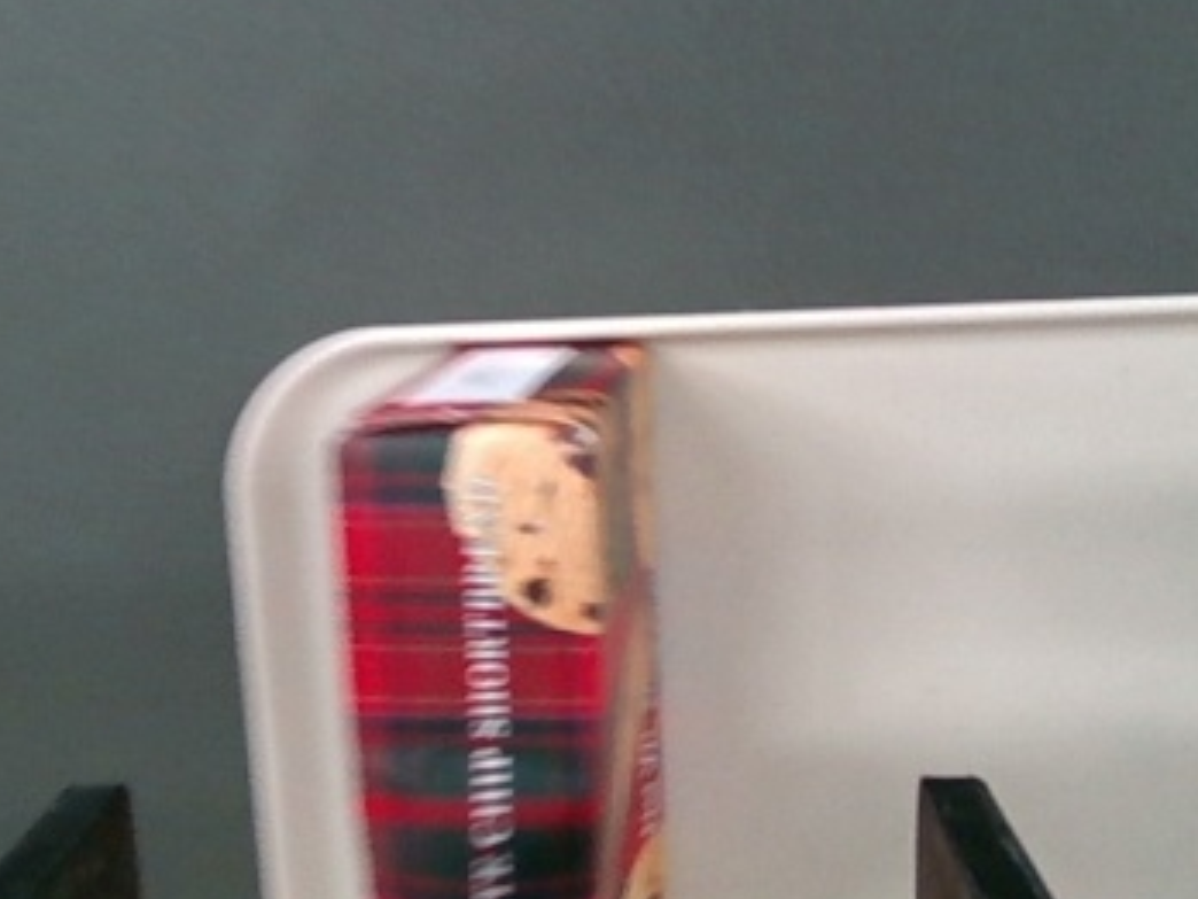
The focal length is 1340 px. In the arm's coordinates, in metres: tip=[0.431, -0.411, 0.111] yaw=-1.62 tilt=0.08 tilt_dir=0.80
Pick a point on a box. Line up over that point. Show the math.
Box: at (504, 756)
Spot straight below the gripper: (534, 726)
Offset right in the picture: about -0.005 m
Offset up in the picture: about -0.003 m
Picture right, in the arm's axes = (cos(yaw), sin(yaw)) = (cos(-1.62), sin(-1.62)) = (-0.049, -0.999)
Picture up, in the arm's axes = (-sin(yaw), cos(yaw)) = (0.999, -0.049)
Move = offset right * picture right + offset up * picture up = -0.005 * (-0.049, -0.999) + (-0.003) * (0.999, -0.049) = (-0.003, 0.005) m
New position = tip + move = (0.431, -0.411) + (-0.003, 0.005) = (0.428, -0.406) m
Length of the move = sqrt((-0.003)^2 + 0.005^2) = 0.006 m
Lined up before moving (within 0.02 m)? 0.006 < 0.02, so yes
